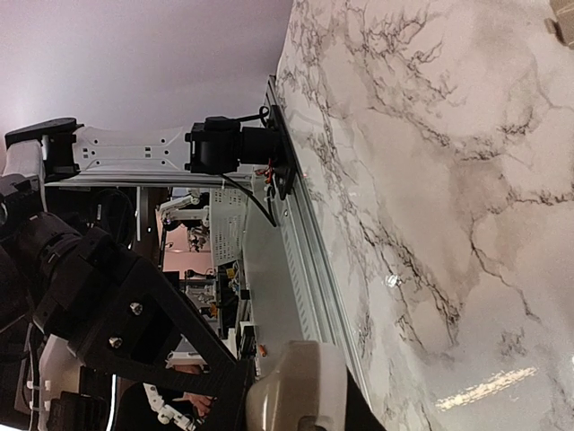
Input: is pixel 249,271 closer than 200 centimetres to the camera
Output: Yes
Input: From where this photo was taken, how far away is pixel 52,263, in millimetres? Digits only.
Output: 154
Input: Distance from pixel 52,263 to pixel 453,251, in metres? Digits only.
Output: 0.232
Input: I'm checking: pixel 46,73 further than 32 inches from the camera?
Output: No
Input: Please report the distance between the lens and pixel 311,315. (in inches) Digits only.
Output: 13.7
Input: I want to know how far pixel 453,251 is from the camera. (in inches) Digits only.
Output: 5.7
